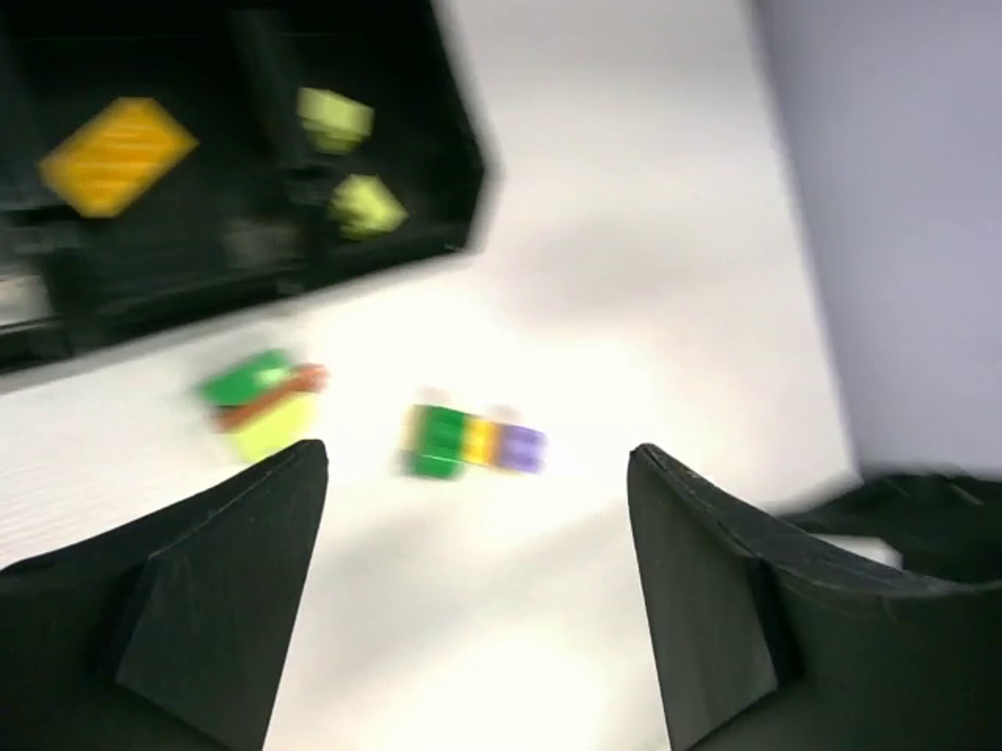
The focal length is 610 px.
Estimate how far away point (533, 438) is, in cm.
44.5
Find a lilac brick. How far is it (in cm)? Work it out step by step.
Pixel: (520, 452)
Endpoints: (500, 446), (542, 452)
Size in pixels = √((542 − 500)² + (452 − 446)²) = 42 px
Actual size ≈ 3.1 cm
Depth = focal length × actual size ÷ size in pixels = 610 × 3.1 ÷ 42 = 45.0 cm
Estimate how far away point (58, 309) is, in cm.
27.2
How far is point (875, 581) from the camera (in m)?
0.07
